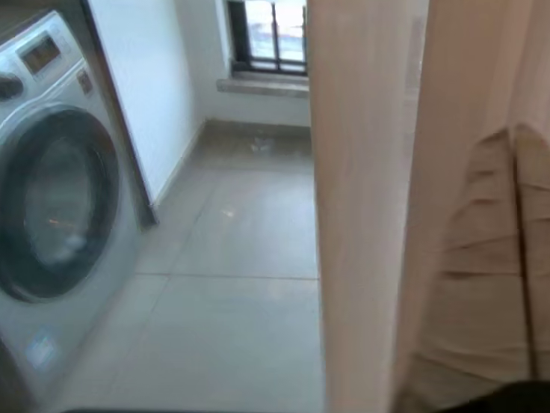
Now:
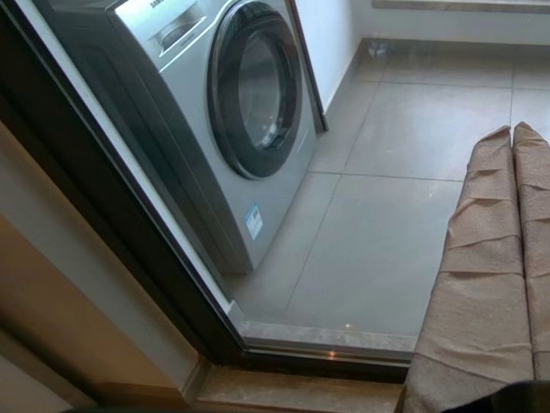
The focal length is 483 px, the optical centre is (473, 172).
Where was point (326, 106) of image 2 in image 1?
[155, 197]
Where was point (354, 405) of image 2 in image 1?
out of view
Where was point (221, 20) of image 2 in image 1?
[5, 131]
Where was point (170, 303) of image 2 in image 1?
out of view
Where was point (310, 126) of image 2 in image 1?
[131, 223]
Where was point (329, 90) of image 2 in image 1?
[159, 181]
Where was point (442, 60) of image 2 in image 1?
[292, 145]
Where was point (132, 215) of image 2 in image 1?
out of view
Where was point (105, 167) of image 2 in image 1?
out of view
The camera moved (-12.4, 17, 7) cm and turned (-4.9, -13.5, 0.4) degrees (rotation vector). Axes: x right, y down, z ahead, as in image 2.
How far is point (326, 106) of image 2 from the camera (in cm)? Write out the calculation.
Same point in image 1: (155, 197)
Lens distortion: small
With the camera's turn undone = (155, 197) rotated by (4.9, 13.5, -0.4) degrees = (299, 157)
Shift in y = 157 - 106 = 51 px
Pixels from centre = 157 - 172 = -15 px
Depth = (focal length × move down - pixels from centre × move ahead) / shift = (483 × 17 - (-15) × 7) / 51 = (8211 - (-105)) / 51 = 8316 / 51 = 163.1 cm
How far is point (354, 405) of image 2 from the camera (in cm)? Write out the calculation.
Same point in image 1: out of view, so can't triangulate
Depth ≈ 106.8 cm
